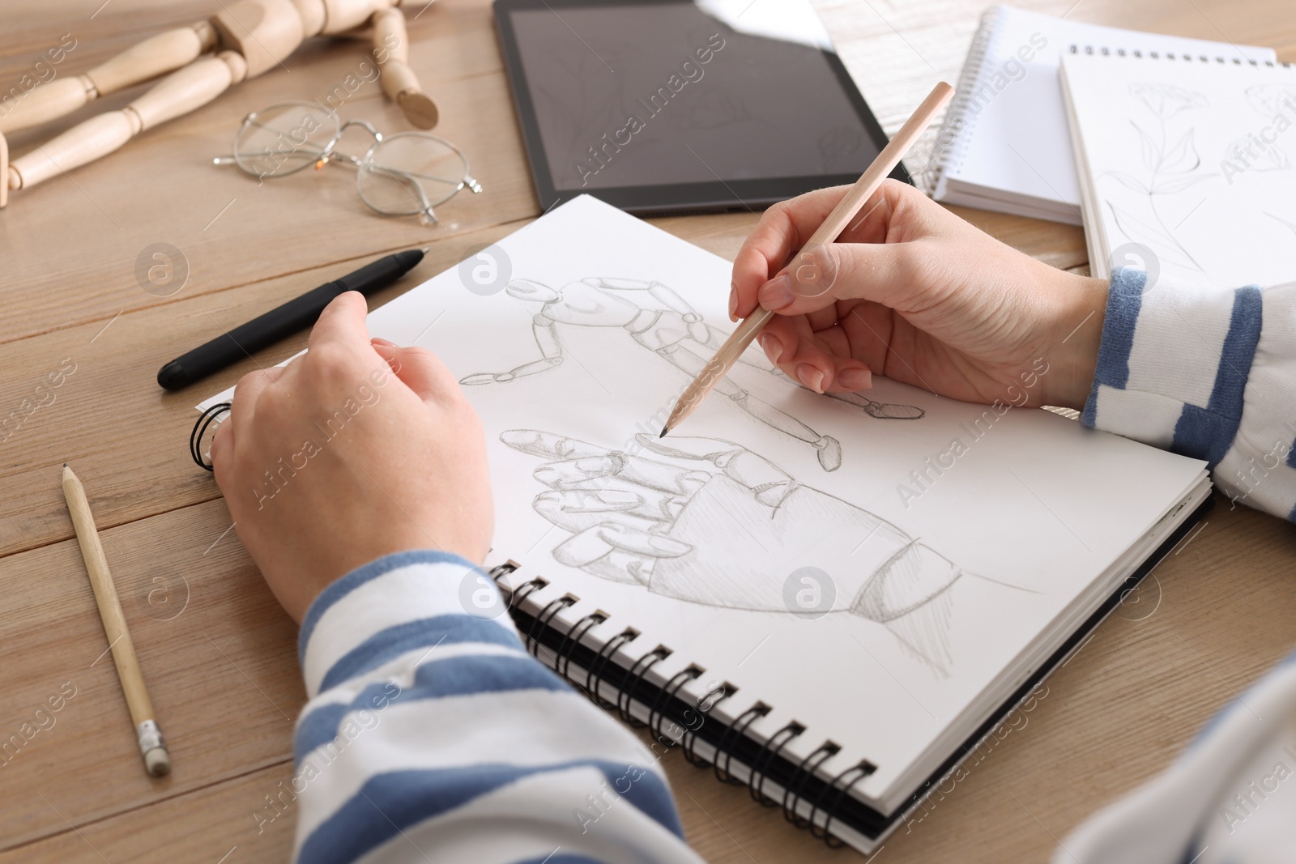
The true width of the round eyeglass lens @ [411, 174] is 54 millimeters.
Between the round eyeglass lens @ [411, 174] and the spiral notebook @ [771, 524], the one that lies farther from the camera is the round eyeglass lens.
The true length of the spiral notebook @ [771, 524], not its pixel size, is 266 millimeters.
